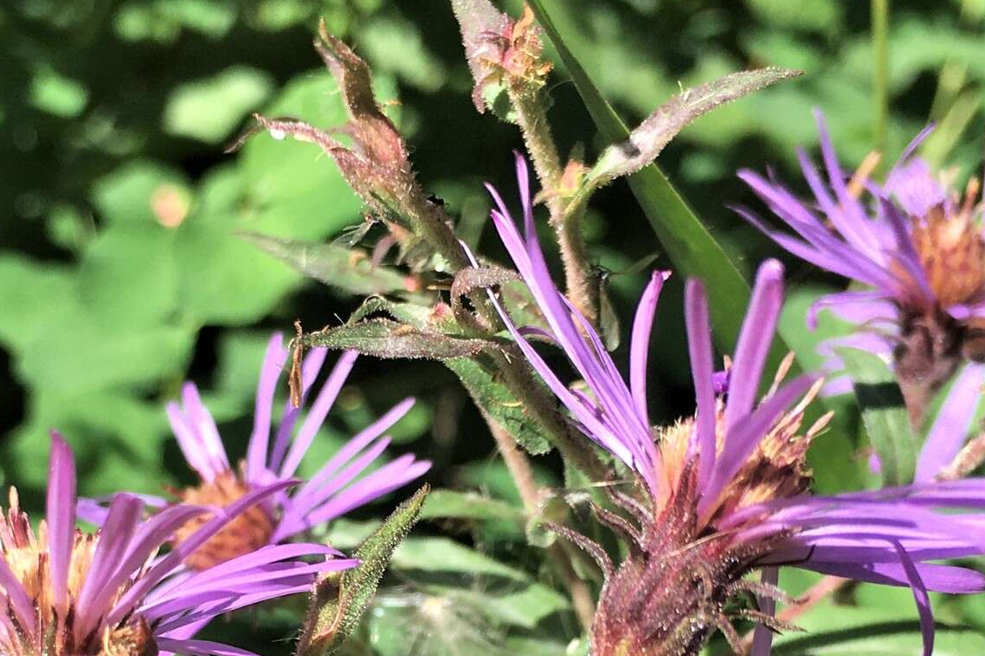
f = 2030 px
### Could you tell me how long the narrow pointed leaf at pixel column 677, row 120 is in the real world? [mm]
12 millimetres.

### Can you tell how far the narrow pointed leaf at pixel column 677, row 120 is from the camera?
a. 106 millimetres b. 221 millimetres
a

